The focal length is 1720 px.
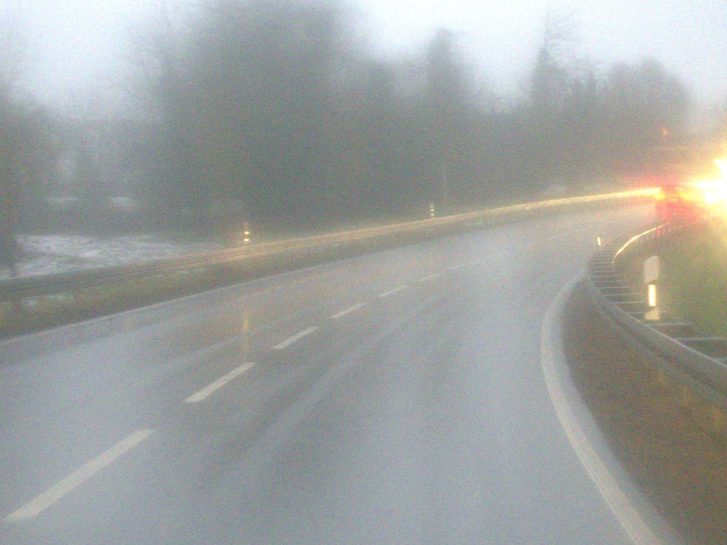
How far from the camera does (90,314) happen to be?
28.4 m

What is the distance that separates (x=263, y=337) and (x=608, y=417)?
2568 centimetres

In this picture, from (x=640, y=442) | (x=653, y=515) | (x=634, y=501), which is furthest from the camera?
(x=640, y=442)

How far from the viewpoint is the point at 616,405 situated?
15267 millimetres

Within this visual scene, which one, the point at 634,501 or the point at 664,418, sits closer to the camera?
the point at 634,501

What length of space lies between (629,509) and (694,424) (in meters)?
4.93

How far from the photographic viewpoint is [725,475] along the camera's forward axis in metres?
11.5

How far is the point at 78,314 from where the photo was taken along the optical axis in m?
28.4

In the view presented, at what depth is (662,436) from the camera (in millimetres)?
14204

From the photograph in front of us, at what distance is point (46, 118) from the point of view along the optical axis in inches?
1438

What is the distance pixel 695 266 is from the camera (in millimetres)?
14812

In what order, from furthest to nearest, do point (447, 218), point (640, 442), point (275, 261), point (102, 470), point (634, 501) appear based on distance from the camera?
point (447, 218) → point (275, 261) → point (640, 442) → point (102, 470) → point (634, 501)

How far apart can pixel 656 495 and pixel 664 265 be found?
420 centimetres

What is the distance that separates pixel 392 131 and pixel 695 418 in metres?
50.8

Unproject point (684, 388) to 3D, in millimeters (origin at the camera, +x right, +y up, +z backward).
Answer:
(2748, -988, -14733)

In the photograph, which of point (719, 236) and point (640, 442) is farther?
point (719, 236)

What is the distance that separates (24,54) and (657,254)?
24.2 m

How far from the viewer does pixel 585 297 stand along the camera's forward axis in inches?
589

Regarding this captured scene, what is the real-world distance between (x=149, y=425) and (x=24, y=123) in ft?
81.5

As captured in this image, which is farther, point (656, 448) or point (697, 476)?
point (656, 448)

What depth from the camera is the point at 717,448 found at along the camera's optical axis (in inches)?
503

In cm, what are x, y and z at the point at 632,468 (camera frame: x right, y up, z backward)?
(183, -132, -1168)

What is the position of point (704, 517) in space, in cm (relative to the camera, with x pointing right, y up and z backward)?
(194, -139, -979)
